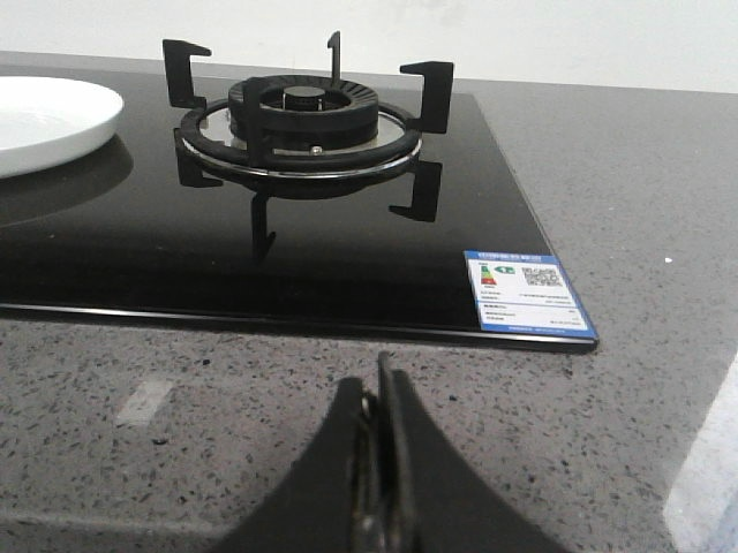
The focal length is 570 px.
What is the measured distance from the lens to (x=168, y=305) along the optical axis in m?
0.23

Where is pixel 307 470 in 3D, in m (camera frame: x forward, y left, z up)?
(0.079, 0.008, -0.029)

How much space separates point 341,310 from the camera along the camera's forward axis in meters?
0.24

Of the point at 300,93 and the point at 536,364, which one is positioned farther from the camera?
the point at 300,93

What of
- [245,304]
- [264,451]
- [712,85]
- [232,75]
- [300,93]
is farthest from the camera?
[712,85]

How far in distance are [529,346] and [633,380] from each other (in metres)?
0.04

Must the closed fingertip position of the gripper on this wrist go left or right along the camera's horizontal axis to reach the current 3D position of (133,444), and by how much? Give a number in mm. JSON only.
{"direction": "left", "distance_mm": 76}

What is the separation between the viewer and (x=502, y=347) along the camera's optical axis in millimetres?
229

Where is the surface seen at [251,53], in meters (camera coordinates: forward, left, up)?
(0.681, 0.135, 0.250)

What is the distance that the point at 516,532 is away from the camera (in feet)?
0.21

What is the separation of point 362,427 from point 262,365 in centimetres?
13.0

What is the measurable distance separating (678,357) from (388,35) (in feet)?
1.77

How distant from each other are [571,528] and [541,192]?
0.26 meters

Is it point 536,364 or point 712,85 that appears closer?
point 536,364

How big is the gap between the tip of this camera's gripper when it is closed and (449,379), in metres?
0.10

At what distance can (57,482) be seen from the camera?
0.17m

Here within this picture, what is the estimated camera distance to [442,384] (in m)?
0.21

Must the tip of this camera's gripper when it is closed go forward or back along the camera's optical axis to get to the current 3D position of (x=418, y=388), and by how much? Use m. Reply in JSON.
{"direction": "forward", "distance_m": 0.091}

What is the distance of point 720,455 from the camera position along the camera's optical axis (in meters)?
0.19

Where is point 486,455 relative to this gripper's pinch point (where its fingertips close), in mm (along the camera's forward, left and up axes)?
(67, -36, -30)

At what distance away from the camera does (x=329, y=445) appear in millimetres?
85

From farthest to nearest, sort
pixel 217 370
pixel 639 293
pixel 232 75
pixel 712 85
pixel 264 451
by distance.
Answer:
1. pixel 712 85
2. pixel 232 75
3. pixel 639 293
4. pixel 217 370
5. pixel 264 451

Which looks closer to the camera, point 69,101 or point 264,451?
point 264,451

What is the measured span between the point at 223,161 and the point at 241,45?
1.205 feet

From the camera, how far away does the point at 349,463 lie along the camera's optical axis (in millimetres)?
80

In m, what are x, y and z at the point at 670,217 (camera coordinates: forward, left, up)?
(0.357, -0.190, 0.029)

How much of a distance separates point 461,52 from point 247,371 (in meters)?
0.57
